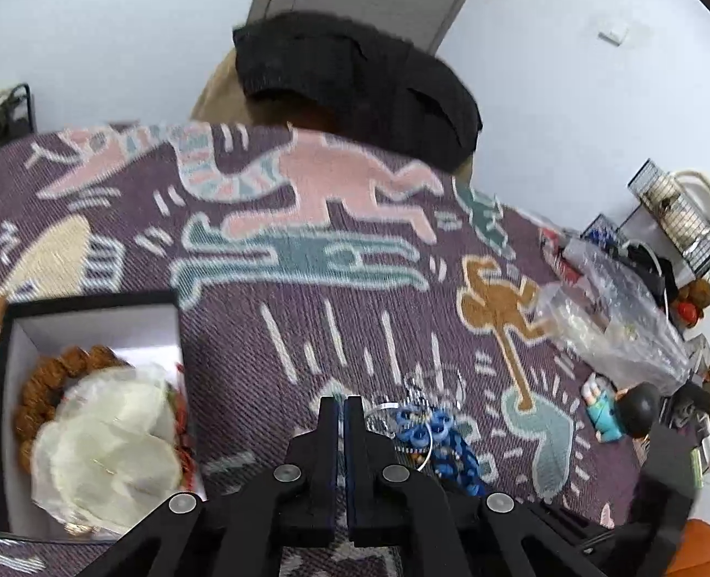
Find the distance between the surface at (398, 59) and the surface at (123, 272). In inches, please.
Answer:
~21.9 inches
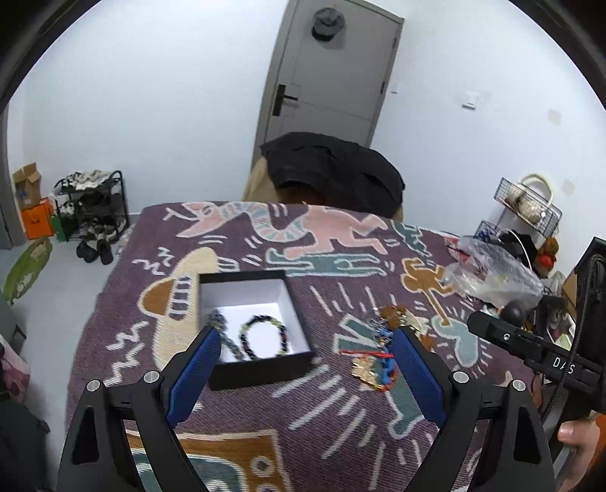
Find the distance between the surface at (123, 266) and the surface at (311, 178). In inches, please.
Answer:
~20.7 inches
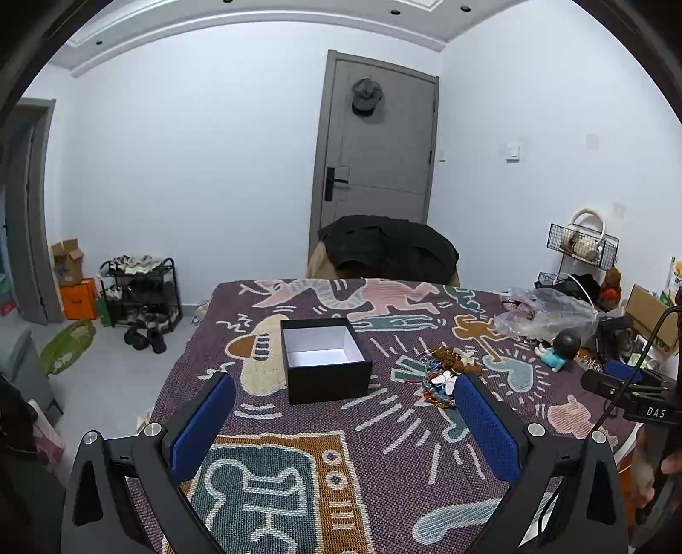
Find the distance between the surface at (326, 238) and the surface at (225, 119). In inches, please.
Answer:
~52.4 inches
